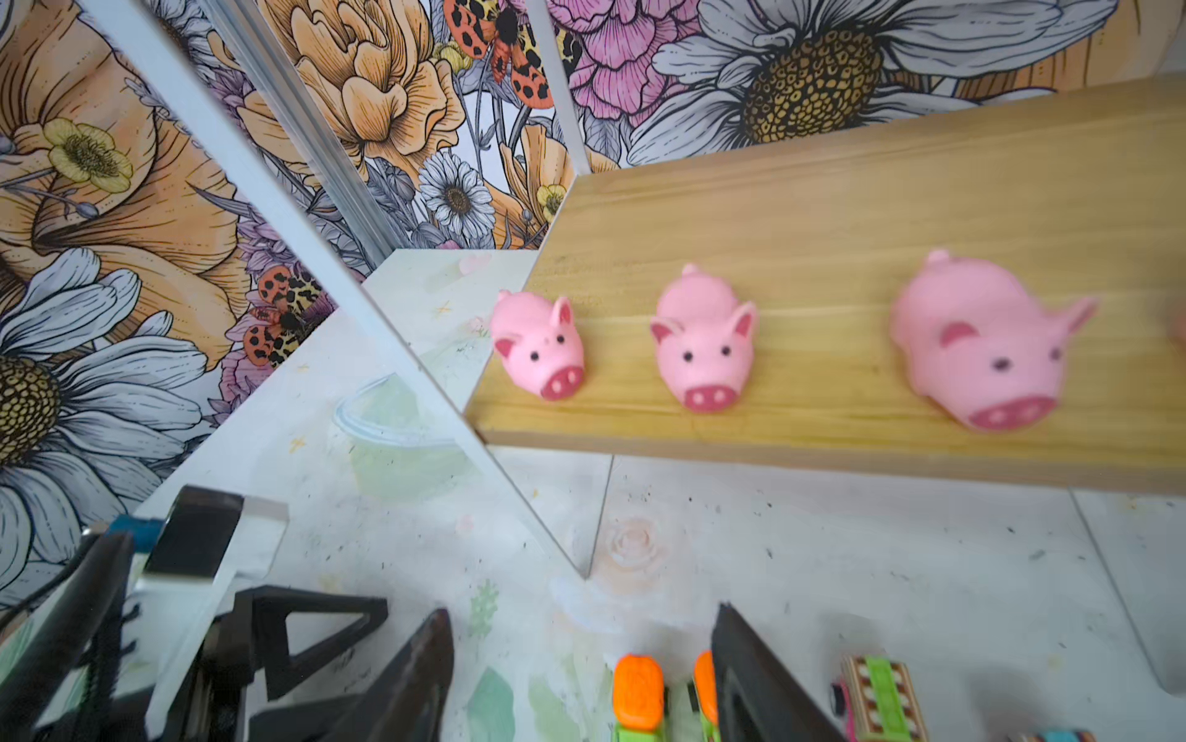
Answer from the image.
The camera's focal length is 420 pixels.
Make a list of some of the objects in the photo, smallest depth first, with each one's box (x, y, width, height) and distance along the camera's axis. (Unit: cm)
- pink pig toy: [891, 250, 207, 182]; 10.3 cm
- pink pig toy: [650, 264, 107, 148]; 12.7 cm
- pink pig toy: [490, 291, 94, 110]; 14.8 cm
- orange and green toy: [613, 655, 54, 87]; 20.5 cm
- wooden shelf board: [467, 76, 719, 417]; 21.8 cm

